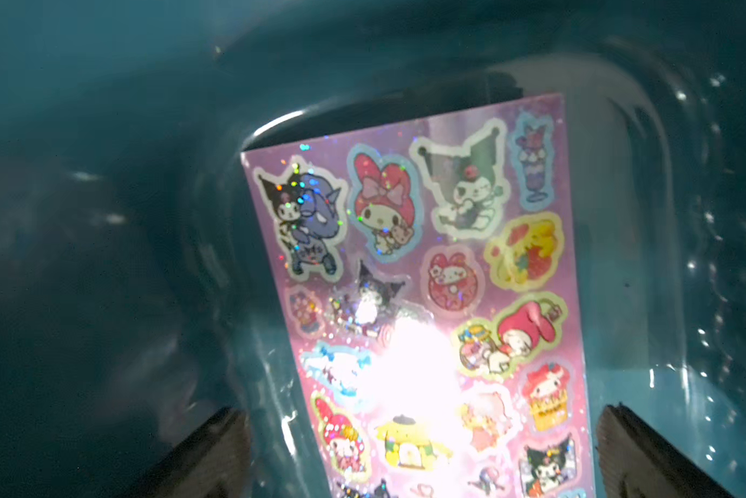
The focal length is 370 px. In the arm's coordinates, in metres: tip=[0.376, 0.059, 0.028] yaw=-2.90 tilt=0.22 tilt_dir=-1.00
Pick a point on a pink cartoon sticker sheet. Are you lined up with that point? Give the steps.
Pink cartoon sticker sheet: at (418, 346)
Spot straight below the gripper: (422, 378)
Error right in the picture ≈ -0.001 m
Error up in the picture ≈ 0.011 m
Picture right, in the arm's axes = (cos(yaw), sin(yaw)) = (cos(-2.90), sin(-2.90)) = (-0.971, -0.239)
Picture up, in the arm's axes = (-sin(yaw), cos(yaw)) = (0.239, -0.971)
Move = error right × picture right + error up × picture up = -0.001 × (-0.971, -0.239) + 0.011 × (0.239, -0.971) = (0.004, -0.010) m
New position = tip + move = (0.376, 0.059) + (0.004, -0.010) = (0.380, 0.049) m
Distance to move = √(0.004² + (-0.010)²) = 0.011 m
Lined up (within 0.02 m)? 0.011 < 0.02, so yes
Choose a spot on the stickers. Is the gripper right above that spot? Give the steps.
Stickers: at (410, 244)
Spot straight below the gripper: (422, 378)
Error right in the picture ≈ -0.004 m
Error up in the picture ≈ 0.040 m
Picture right, in the arm's axes = (cos(yaw), sin(yaw)) = (cos(-2.90), sin(-2.90)) = (-0.971, -0.239)
Picture up, in the arm's axes = (-sin(yaw), cos(yaw)) = (0.239, -0.971)
Move = error right × picture right + error up × picture up = -0.004 × (-0.971, -0.239) + 0.040 × (0.239, -0.971) = (0.013, -0.038) m
New position = tip + move = (0.376, 0.059) + (0.013, -0.038) = (0.389, 0.021) m
Distance to move = √(0.013² + (-0.038)²) = 0.040 m
Lined up (within 0.02 m)? 0.040 ≥ 0.02, so no
